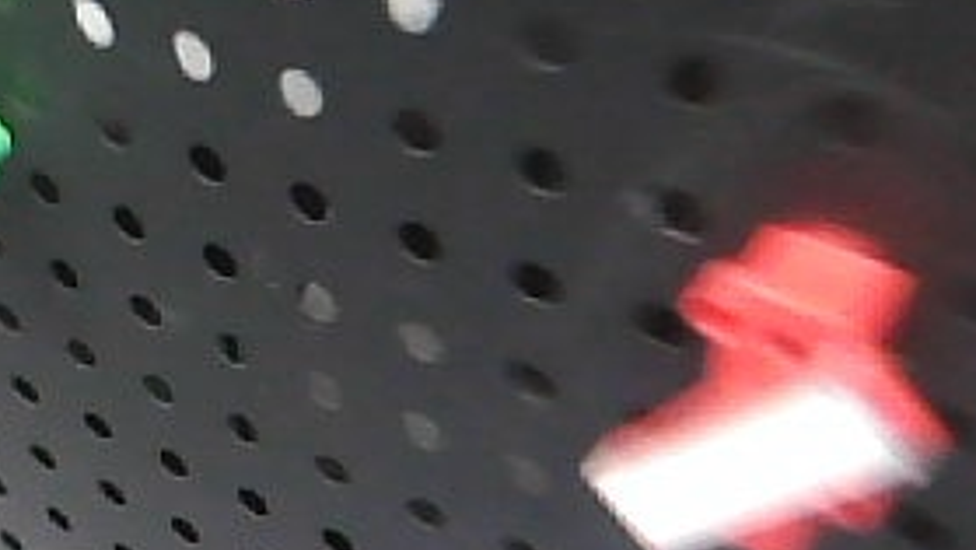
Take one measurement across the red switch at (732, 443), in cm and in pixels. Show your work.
Actual size ≈ 4.4 cm
Opposite edges: (628, 535), (916, 285)
Apparent size = √((916 - 628)² + (535 - 285)²) = 381 px
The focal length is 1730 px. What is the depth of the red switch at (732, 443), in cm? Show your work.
Depth = focal length × actual size / apparent size = 1730 × 4.4 / 381 = 20.0 cm
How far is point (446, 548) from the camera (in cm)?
25.8
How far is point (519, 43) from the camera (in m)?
0.20
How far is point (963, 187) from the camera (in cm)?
17.7
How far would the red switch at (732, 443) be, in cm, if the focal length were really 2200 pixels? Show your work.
Depth = focal length × actual size / apparent size = 2200 × 4.4 / 381 = 25.4 cm
